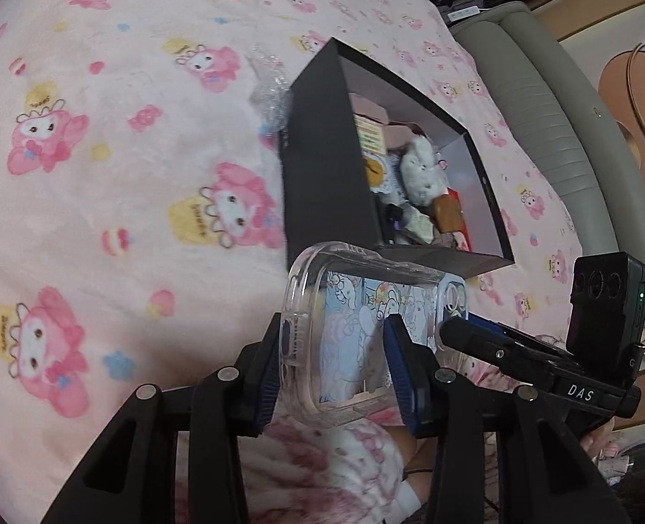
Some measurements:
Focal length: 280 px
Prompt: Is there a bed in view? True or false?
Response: True.

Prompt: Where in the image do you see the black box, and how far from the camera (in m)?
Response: (323, 169), 0.224 m

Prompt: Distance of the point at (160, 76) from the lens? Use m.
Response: 0.207 m.

